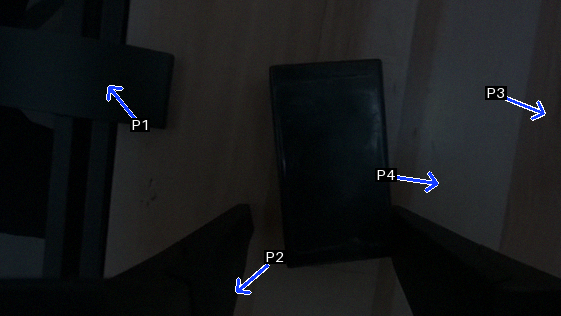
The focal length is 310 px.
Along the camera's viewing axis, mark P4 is 103 millimetres out.
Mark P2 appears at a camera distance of 90 millimetres.
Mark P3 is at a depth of 102 millimetres.
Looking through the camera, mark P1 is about 92 millimetres away.
